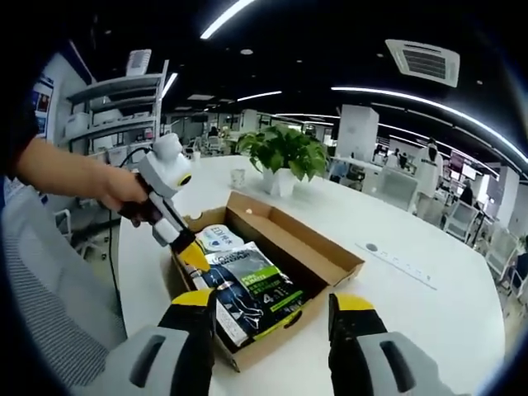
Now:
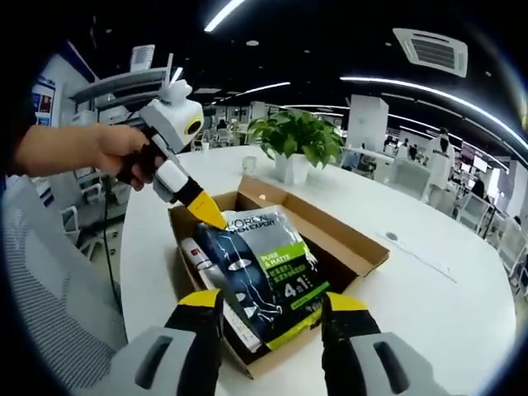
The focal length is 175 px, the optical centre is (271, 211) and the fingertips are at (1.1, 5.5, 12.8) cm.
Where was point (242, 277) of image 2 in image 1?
[228, 293]
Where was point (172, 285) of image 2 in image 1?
[165, 287]
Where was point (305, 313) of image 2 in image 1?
[284, 314]
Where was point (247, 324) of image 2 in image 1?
[236, 322]
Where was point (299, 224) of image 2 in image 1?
[281, 237]
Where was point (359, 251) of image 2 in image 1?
[335, 260]
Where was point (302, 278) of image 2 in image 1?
[278, 289]
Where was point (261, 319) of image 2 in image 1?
[247, 320]
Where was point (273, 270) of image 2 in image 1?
[252, 286]
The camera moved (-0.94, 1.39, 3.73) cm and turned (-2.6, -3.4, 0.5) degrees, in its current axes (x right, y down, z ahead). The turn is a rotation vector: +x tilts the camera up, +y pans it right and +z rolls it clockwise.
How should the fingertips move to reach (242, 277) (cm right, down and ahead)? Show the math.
In image 1: (228, 293)
Lens distortion: small
Without the rotation = (228, 293) rotated by (2.6, 3.4, -0.5) degrees = (240, 283)
Disparity in y = 283 - 277 = 6 px, too small to triangulate
Estimated depth ≈ 17.0 cm
Right of the camera ≈ -2.9 cm
Down from the camera ≈ 6.8 cm
Offset = (right, down, depth) - fingertips = (-2.9, 6.8, 17.0) - (1.1, 5.5, 12.8) = (-4.0, 1.3, 4.2) cm
Between the fingers? no
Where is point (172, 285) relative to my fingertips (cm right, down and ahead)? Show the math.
In image 1: (165, 287)
Lens distortion: too large to triangulate
Estimated depth ≈ 23.5 cm
Right of the camera ≈ -16.4 cm
Down from the camera ≈ 12.3 cm
Offset = (right, down, depth) - fingertips = (-16.4, 12.3, 23.5) - (1.1, 5.5, 12.8) = (-17.5, 6.8, 10.7) cm
Between the fingers? no
